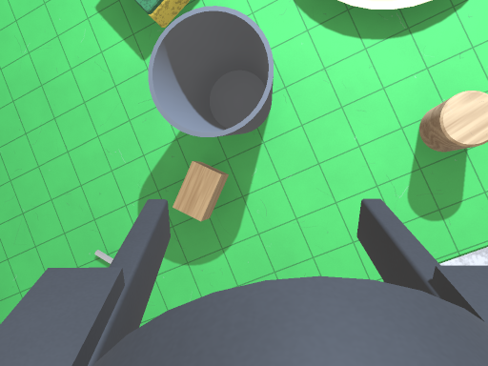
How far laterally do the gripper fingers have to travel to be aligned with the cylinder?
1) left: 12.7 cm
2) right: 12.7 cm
2
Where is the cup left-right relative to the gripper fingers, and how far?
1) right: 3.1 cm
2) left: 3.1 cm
2
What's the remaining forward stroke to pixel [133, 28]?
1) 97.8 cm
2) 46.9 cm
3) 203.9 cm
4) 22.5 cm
4
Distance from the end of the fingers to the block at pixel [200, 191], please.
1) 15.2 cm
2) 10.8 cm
1
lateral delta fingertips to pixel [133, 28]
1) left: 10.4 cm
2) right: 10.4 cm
1
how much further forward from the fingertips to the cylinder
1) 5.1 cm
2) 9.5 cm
2
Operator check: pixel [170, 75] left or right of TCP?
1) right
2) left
2
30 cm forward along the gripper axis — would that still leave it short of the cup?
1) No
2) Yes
1
